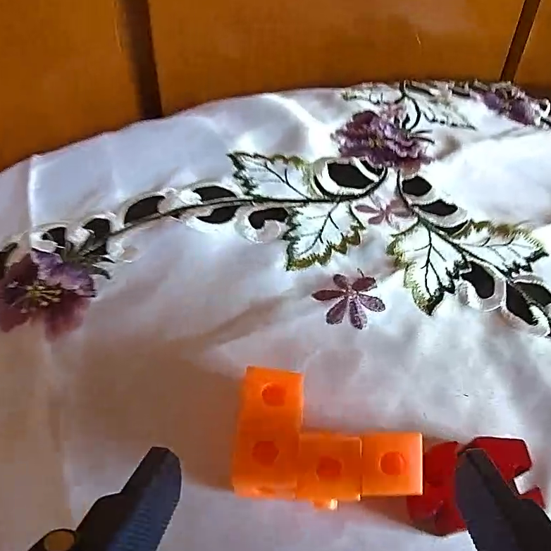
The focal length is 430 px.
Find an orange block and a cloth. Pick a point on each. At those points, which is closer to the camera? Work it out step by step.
Orange block: at (391, 455), depth: about 13.1 cm
Cloth: at (438, 252), depth: about 20.2 cm
Depths: 13.1 < 20.2
Answer: orange block
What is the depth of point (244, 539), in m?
0.13
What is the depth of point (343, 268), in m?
0.19
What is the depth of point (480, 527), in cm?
9.1
